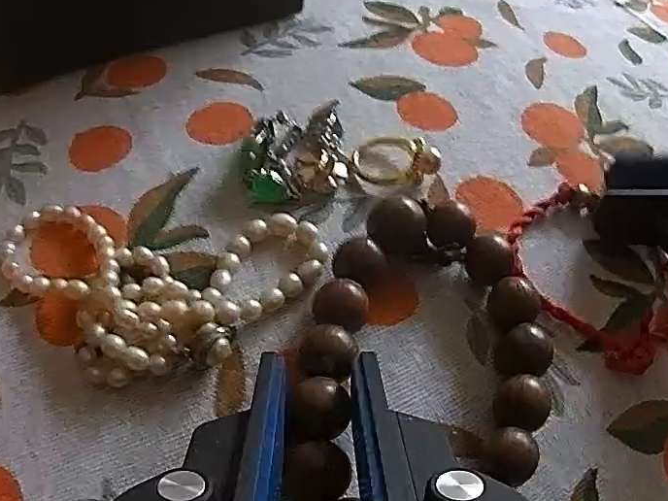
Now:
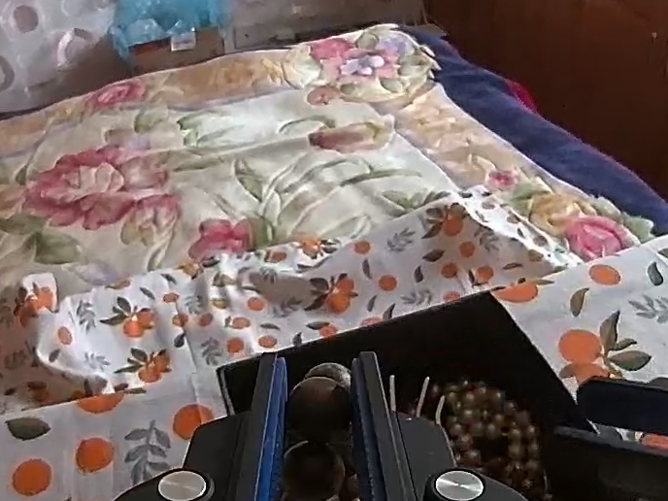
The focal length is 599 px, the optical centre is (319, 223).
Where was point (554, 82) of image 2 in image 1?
out of view
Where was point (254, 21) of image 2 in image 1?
out of view
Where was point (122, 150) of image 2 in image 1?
out of view
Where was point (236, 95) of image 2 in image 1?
out of view
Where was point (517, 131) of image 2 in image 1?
out of view
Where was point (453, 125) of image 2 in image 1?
out of view
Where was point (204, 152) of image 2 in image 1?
out of view
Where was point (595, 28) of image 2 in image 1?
out of view
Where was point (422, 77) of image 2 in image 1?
out of view
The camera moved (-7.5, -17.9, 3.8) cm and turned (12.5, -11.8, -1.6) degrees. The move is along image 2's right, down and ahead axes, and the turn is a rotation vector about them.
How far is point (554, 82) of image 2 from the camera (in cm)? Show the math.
Same point in image 1: out of view, so can't triangulate
Depth ~ 169.1 cm
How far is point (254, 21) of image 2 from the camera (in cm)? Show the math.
Same point in image 1: out of view, so can't triangulate
Depth ~ 200.6 cm
